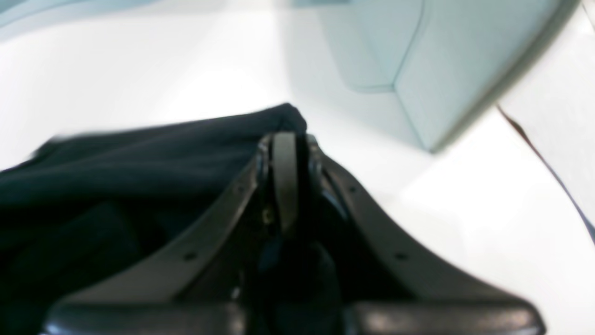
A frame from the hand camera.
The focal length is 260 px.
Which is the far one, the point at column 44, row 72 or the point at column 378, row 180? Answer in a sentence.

The point at column 44, row 72 sits farther back.

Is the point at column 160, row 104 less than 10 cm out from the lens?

no

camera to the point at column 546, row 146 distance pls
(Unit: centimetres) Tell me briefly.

28.0 cm, roughly.

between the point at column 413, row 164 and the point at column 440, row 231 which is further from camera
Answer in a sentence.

That's the point at column 413, row 164.

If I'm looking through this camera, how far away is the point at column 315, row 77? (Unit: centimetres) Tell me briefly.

Around 31.6 cm.

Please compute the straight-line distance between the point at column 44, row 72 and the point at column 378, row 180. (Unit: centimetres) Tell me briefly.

Somewhere around 40.8 cm.

